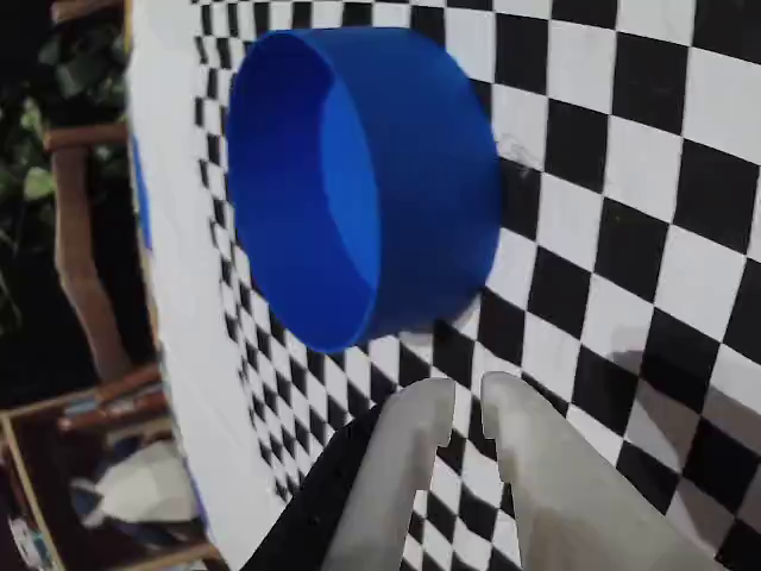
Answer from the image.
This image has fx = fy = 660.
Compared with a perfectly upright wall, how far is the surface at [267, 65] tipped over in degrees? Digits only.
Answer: 0
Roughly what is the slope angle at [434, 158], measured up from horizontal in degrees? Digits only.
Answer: 86
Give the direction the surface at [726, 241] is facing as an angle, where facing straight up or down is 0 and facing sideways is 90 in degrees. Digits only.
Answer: 0
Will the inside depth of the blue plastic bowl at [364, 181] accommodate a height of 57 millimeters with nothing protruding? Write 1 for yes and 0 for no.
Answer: 0
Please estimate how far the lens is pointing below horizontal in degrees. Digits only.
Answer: 30
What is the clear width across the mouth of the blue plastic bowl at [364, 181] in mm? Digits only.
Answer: 100
